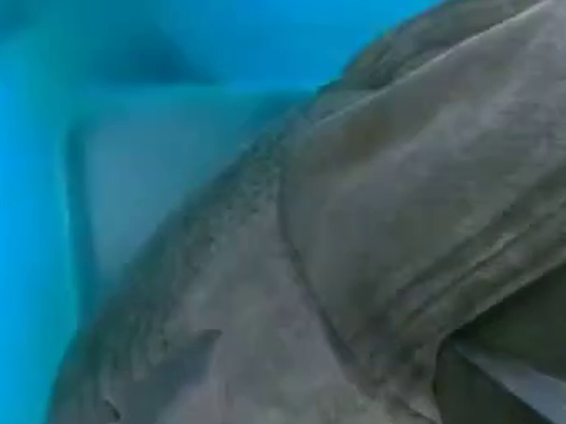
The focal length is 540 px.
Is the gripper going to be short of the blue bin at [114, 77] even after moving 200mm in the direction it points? Nope.
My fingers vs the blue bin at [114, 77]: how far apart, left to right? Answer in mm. Left by 66mm.
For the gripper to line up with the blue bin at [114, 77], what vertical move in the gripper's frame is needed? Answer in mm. Up by 53mm.
